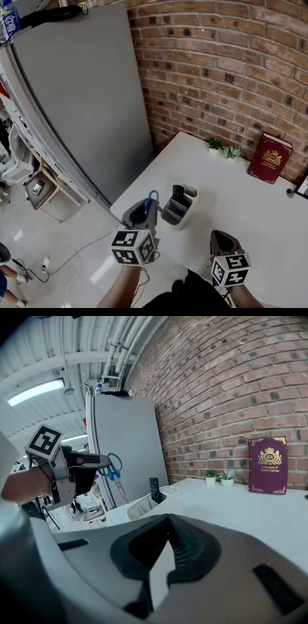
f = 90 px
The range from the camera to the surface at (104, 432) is 58 cm.
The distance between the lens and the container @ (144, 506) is 31 cm.
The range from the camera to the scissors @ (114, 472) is 25 cm.
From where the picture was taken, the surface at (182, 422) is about 61 cm away.
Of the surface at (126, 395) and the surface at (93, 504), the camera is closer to the surface at (126, 395).
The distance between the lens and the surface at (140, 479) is 72 cm.
